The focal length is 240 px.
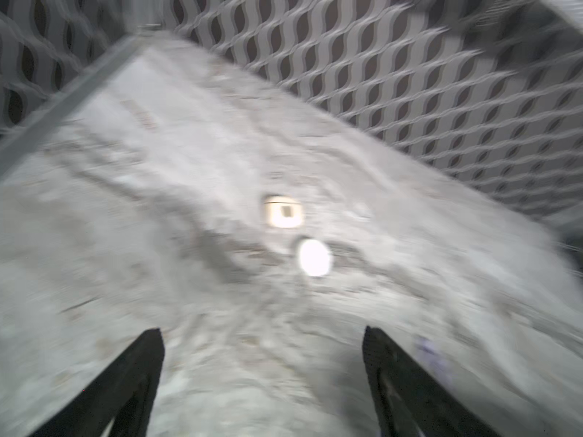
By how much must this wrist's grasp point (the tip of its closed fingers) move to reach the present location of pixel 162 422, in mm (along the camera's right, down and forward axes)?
(-103, 122, 117)

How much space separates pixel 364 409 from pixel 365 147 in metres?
0.451

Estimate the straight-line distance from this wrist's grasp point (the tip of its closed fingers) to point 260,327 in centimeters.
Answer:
20.6

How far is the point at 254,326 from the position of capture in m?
0.285

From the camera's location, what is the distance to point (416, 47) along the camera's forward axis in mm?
496

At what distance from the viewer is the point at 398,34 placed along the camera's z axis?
18.91 inches

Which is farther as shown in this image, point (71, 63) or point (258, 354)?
point (71, 63)

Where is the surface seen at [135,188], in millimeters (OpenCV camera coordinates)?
(-200, -36, 289)

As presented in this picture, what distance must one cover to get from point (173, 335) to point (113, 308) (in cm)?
6.4

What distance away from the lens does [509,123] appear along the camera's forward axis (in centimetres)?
59.9

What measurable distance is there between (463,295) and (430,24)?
1.523 ft

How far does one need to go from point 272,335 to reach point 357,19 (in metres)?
0.534

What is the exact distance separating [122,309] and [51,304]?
0.060 m

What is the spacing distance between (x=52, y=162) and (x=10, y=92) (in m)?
0.115

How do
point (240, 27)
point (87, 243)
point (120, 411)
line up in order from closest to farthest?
point (120, 411) < point (87, 243) < point (240, 27)

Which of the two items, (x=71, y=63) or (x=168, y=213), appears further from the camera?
(x=71, y=63)

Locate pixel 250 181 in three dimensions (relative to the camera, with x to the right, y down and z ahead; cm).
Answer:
(-6.7, -5.6, 37.7)

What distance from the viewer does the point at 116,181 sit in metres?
0.281

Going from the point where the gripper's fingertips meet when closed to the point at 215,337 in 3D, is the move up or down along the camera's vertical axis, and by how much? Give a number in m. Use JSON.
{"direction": "down", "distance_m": 0.073}

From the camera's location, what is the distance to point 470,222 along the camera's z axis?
0.610 meters

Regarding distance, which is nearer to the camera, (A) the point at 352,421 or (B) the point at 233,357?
(B) the point at 233,357

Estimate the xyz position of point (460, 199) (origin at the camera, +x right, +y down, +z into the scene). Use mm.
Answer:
(404, -45, 641)

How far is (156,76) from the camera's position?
38.7cm

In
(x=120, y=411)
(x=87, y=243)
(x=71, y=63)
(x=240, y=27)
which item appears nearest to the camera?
(x=120, y=411)

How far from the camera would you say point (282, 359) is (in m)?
0.284

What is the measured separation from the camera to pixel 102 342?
0.214 m

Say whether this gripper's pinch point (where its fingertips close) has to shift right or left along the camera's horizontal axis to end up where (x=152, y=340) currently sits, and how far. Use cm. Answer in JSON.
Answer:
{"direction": "left", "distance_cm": 4.1}
